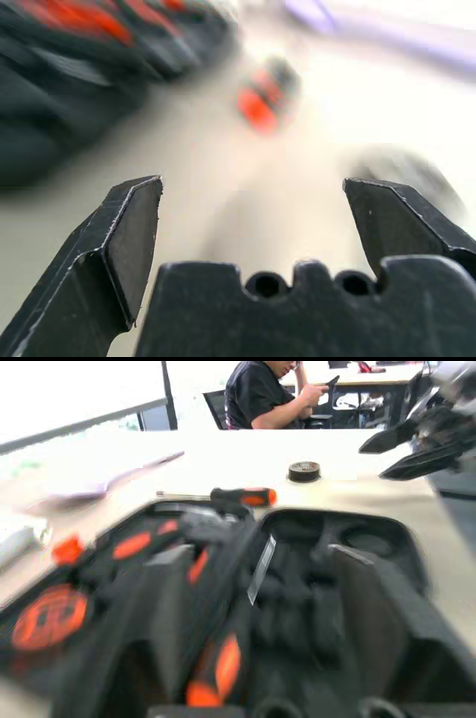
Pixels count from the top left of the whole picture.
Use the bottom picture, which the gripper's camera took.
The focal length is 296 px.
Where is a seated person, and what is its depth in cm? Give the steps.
Location: (271, 391)
Edge pixels: (225, 395), (321, 395)
Size in pixels = 321 - 225 = 96 px
True size ≈ 37.4 cm
Distance = focal length · true size / size in pixels = 296 · 37.4 / 96 = 115.3 cm
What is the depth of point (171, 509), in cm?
33.1
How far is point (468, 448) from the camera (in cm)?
30.5
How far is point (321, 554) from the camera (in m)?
0.246
